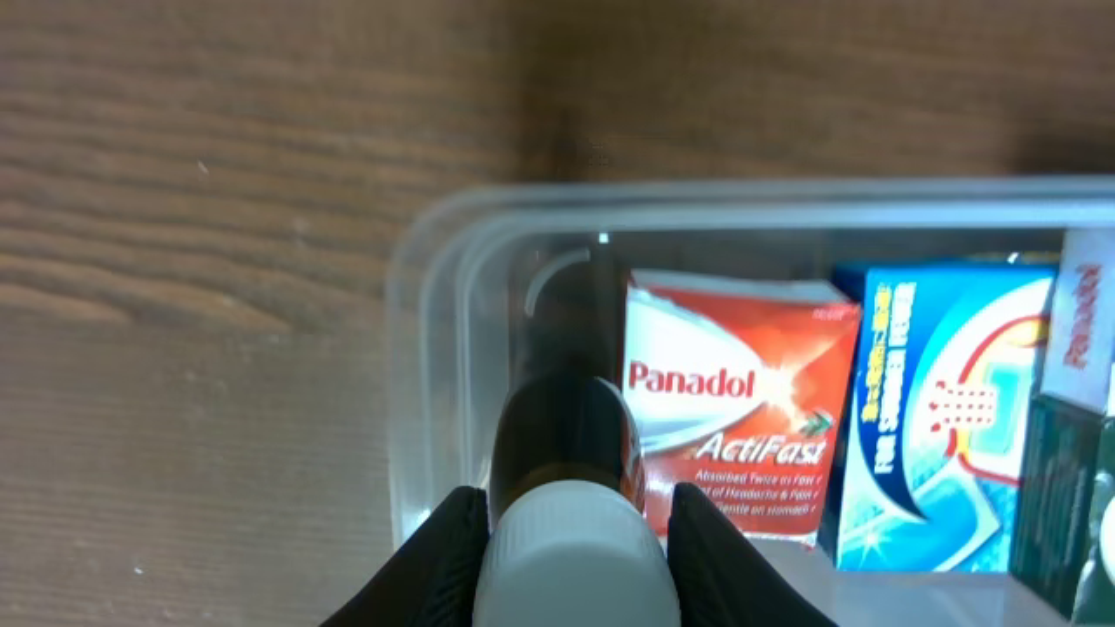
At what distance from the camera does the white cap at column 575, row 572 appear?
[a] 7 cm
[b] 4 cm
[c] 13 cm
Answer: a
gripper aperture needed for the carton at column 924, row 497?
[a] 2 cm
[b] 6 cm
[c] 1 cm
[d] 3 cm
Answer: b
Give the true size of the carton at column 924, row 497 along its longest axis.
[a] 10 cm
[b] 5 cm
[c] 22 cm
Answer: a
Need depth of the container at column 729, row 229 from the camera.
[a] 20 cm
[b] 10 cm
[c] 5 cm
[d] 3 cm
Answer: a
